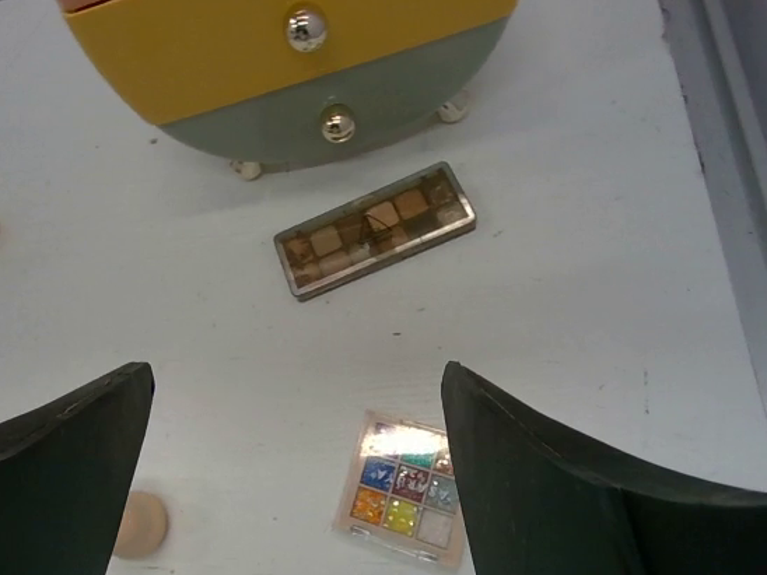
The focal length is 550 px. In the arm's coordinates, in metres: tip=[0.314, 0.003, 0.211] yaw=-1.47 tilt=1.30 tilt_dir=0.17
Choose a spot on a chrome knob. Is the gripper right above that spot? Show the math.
Chrome knob: at (305, 31)
Spot straight below the gripper: (393, 469)
Error right in the image ≈ -0.013 m
Error up in the image ≈ 0.190 m
Image right, in the arm's axes = (cos(yaw), sin(yaw)) = (cos(-1.47), sin(-1.47)) = (0.101, -0.995)
Image up, in the arm's axes = (-sin(yaw), cos(yaw)) = (0.995, 0.101)
Move = error right × image right + error up × image up = -0.013 × (0.101, -0.995) + 0.190 × (0.995, 0.101) = (0.188, 0.032) m
Target = tip + move = (0.314, 0.003) + (0.188, 0.032) = (0.502, 0.035) m
Distance to move = √(0.188² + 0.032²) = 0.191 m
Lined up (within 0.02 m)? 0.191 ≥ 0.02, so no
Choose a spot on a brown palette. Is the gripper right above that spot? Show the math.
Brown palette: at (395, 223)
Spot straight below the gripper: (393, 469)
Error right in the image ≈ 0.011 m
Error up in the image ≈ 0.159 m
Image right, in the arm's axes = (cos(yaw), sin(yaw)) = (cos(-1.47), sin(-1.47)) = (0.101, -0.995)
Image up, in the arm's axes = (-sin(yaw), cos(yaw)) = (0.995, 0.101)
Move = error right × image right + error up × image up = 0.011 × (0.101, -0.995) + 0.159 × (0.995, 0.101) = (0.159, 0.005) m
Target = tip + move = (0.314, 0.003) + (0.159, 0.005) = (0.473, 0.008) m
Distance to move = √(0.159² + 0.005²) = 0.159 m
Lined up (within 0.02 m)? 0.159 ≥ 0.02, so no
